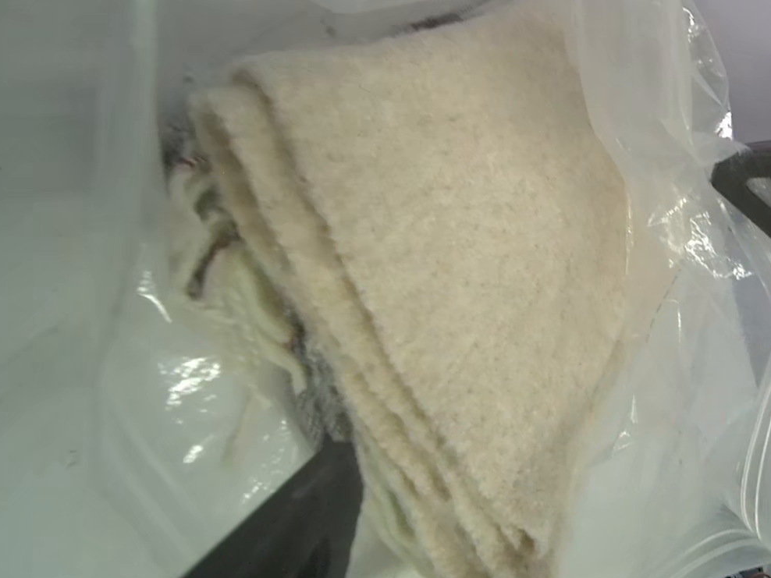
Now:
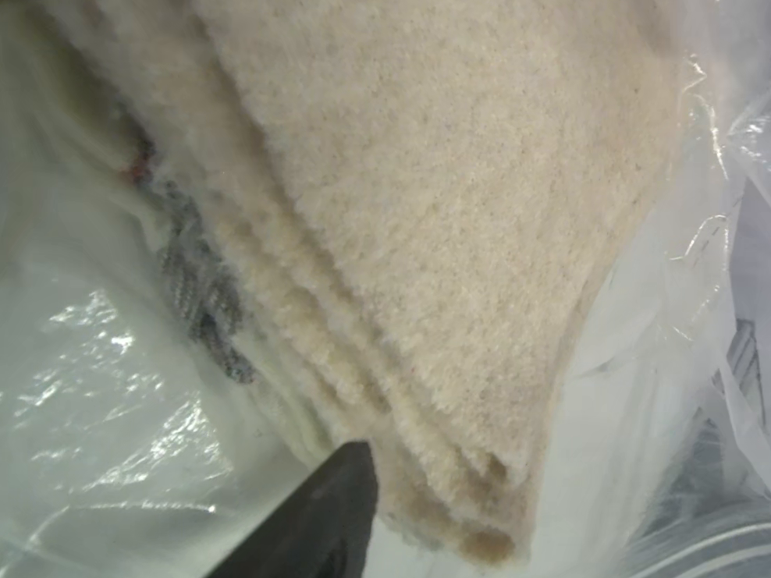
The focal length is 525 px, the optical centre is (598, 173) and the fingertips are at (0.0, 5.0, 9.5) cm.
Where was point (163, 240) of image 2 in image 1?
[304, 385]
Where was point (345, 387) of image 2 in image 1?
[420, 482]
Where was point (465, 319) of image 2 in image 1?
[500, 426]
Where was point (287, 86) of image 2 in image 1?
[384, 283]
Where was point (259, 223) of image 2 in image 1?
[368, 372]
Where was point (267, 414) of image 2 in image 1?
[365, 510]
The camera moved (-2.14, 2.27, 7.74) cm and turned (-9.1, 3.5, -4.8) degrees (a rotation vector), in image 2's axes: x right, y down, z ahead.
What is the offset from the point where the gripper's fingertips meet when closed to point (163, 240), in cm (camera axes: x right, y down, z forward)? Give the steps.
In image 1: (304, 385)
Lens distortion: small
With the camera's turn undone = (304, 385) rotated by (9.1, -3.5, 4.8) degrees = (262, 273)
Disparity in x = 262 - 163 = 99 px
Pixels from centre = 262 - 598 = -336 px
Depth = (focal length * move right - pixels from centre * move ahead) / disparity = (525 * (-2.14) - (-336) * 7.74) / 99 = (-1123.5 - (-2600.64)) / 99 = 1477.14 / 99 = 14.9 cm
Right of the camera = (x - centre x) * depth / focal length = (163 - 598) * 14.9 / 525 = -12.3 cm
Down from the camera = (y - centre y) * depth / focal length = (240 - 173) * 14.9 / 525 = 1.9 cm
Offset = (right, down, depth) - fingertips = (-12.3, 1.9, 14.9) - (0.0, 5.0, 9.5) = (-12.3, -3.1, 5.4) cm
Between the fingers? no
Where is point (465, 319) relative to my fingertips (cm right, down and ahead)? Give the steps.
In image 1: (500, 426)
Lens distortion: small, but non-square pixels can throw off triangulation
Depth by eye ≈ 17.5 cm
Right of the camera ≈ -4.5 cm
Down from the camera ≈ 4.5 cm
Offset = (right, down, depth) - fingertips = (-4.5, 4.5, 17.5) - (0.0, 5.0, 9.5) = (-4.5, -0.5, 8.0) cm
Between the fingers? no
